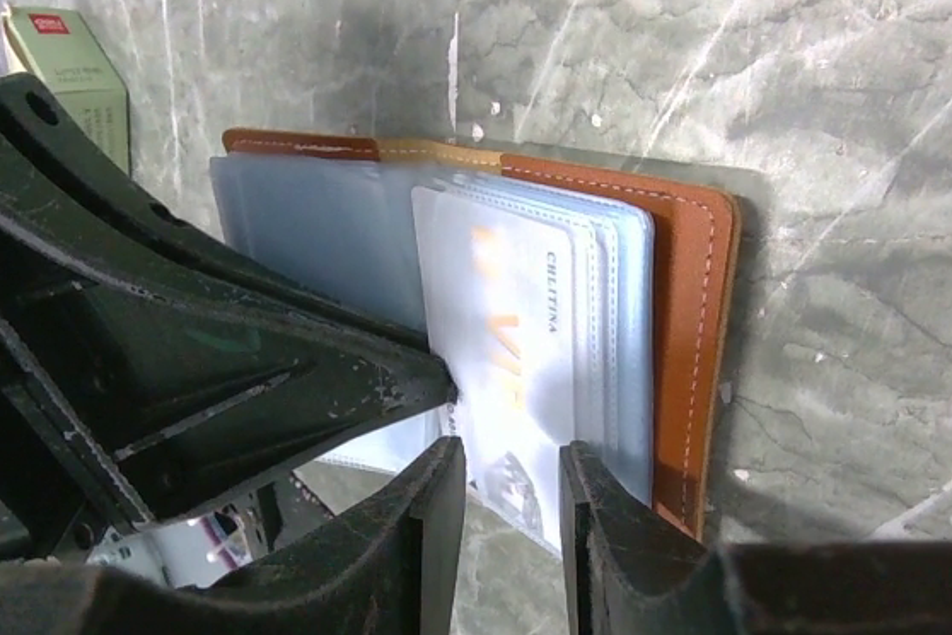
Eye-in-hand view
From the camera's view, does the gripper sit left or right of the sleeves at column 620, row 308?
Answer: left
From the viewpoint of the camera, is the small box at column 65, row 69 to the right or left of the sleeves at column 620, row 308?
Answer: left
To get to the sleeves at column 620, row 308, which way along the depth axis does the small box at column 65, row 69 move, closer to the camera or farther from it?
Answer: closer
